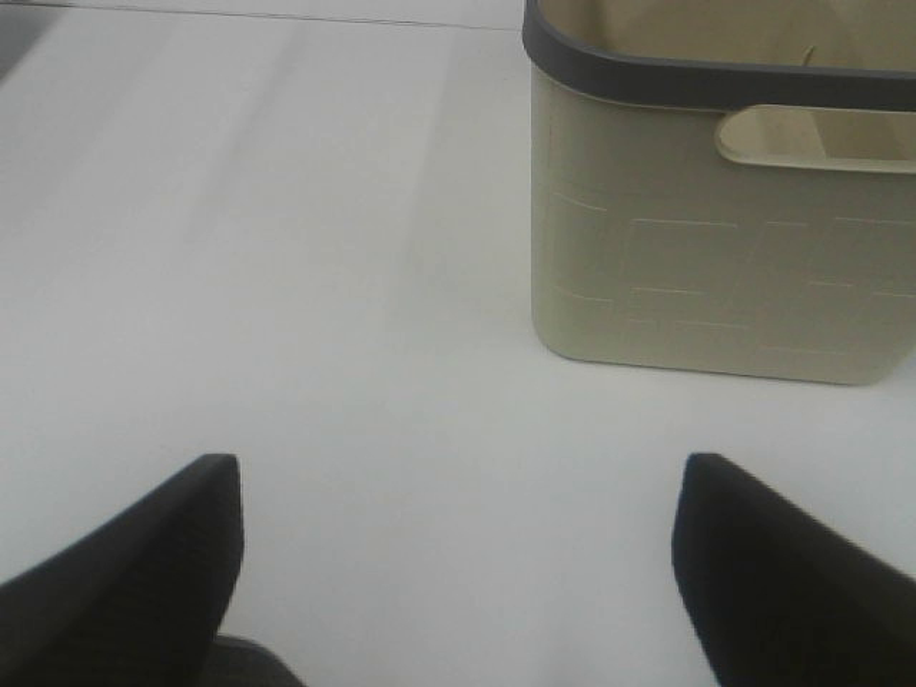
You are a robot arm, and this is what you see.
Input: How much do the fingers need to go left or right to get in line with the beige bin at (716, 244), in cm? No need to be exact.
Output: right: 13
